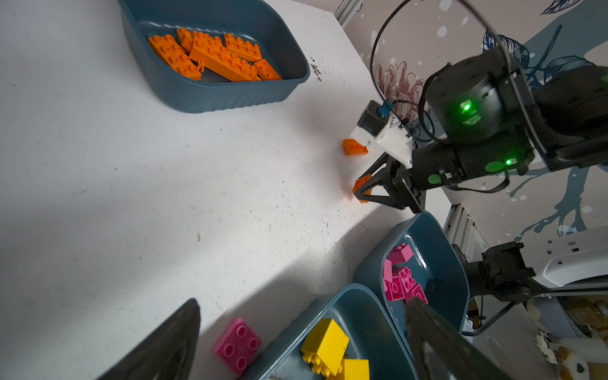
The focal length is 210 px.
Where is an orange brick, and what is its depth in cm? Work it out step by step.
Location: (248, 52)
Opposite edges: (225, 41), (261, 56)
Span in pixels = sqrt((261 - 225)**2 + (56 - 41)**2) = 39 px
True span ~ 6.3 cm
Distance from the camera = focal length * true span / span in pixels = 210 * 6.3 / 39 = 33.9 cm
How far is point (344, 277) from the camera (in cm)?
32.2
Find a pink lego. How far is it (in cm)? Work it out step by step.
Location: (235, 347)
Opposite edges: (222, 334), (252, 357)
Span in pixels = sqrt((252 - 222)**2 + (357 - 334)**2) = 38 px
True span ~ 3.5 cm
Distance from the camera = focal length * true span / span in pixels = 210 * 3.5 / 38 = 19.3 cm
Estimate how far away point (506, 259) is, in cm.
40.7
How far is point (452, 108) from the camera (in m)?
0.207
